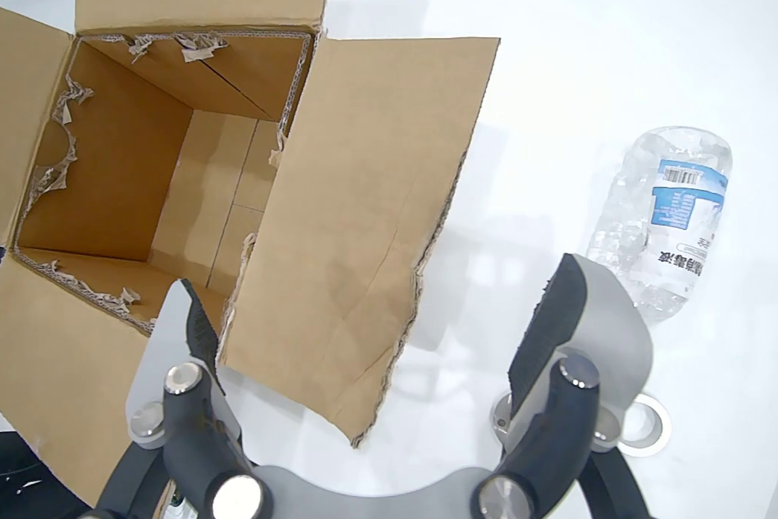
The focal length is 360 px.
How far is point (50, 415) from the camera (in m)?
0.269
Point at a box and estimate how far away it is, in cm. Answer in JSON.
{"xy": [243, 153], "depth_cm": 45.5}
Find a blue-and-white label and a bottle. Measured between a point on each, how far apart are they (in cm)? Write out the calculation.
Blue-and-white label: at (689, 192), depth ≈ 23.5 cm
Bottle: at (659, 217), depth ≈ 24.5 cm
Difference in the image plane ≈ 2.2 cm
Depth difference = 24.5 - 23.5 = 1.0 cm
Distance = sqrt(difference in the image plane^2 + depth difference^2) = sqrt(2.2^2 + 1.0^2) = 2.4 cm
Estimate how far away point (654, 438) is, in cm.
27.4
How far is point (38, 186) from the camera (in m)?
0.355
